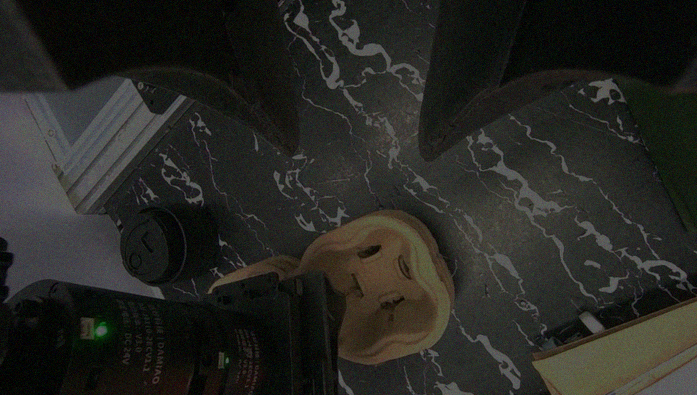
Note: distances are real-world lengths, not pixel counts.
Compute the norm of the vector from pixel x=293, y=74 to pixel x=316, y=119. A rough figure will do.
58 millimetres

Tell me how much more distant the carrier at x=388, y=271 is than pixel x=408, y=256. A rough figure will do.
43 millimetres

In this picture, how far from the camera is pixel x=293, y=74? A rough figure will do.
378 millimetres

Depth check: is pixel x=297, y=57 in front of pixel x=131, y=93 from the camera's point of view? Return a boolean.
true

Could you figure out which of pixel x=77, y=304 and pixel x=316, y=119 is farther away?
pixel x=316, y=119

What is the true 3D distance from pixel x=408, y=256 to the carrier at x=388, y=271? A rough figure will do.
49 millimetres

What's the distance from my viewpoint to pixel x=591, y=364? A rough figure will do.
246 millimetres

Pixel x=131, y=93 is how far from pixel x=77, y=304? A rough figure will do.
435 millimetres

